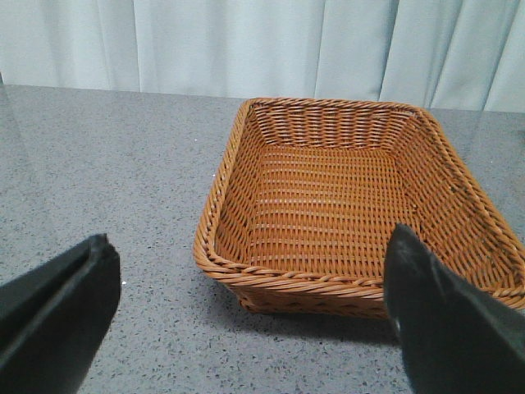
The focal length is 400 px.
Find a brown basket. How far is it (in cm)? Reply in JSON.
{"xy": [344, 204], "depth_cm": 44.0}
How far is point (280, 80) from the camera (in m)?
0.715
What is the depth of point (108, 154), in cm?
53.7
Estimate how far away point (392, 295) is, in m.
0.099
